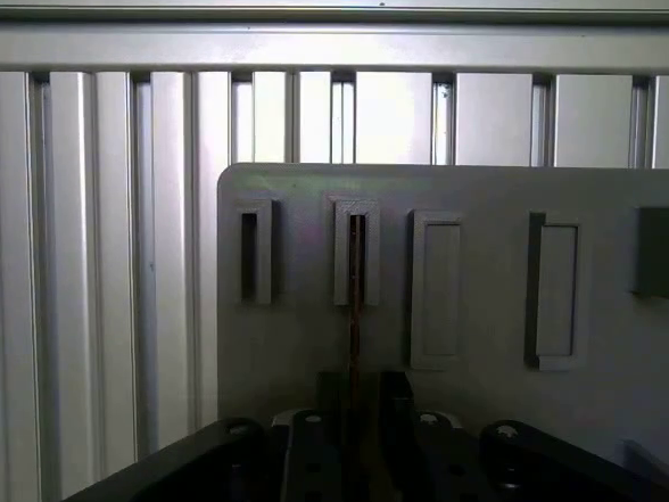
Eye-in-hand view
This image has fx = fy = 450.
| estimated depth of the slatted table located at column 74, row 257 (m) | 0.177 |
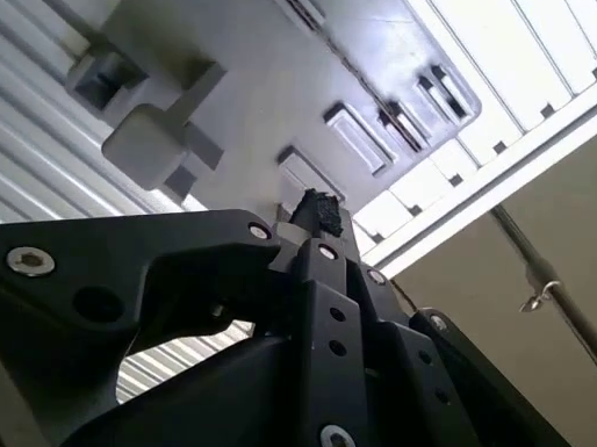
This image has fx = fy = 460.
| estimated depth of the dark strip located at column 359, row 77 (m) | 0.313 |
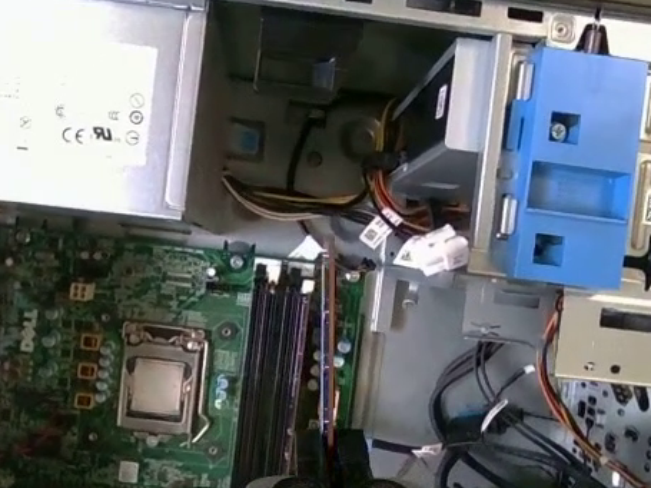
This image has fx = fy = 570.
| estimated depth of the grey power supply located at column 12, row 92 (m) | 0.198 |
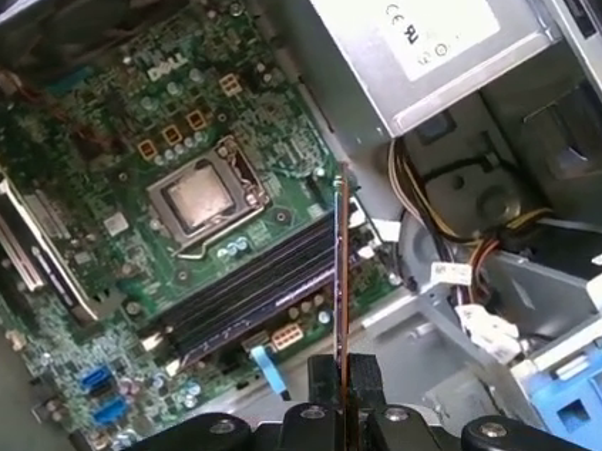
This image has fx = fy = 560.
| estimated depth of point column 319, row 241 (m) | 0.363 |
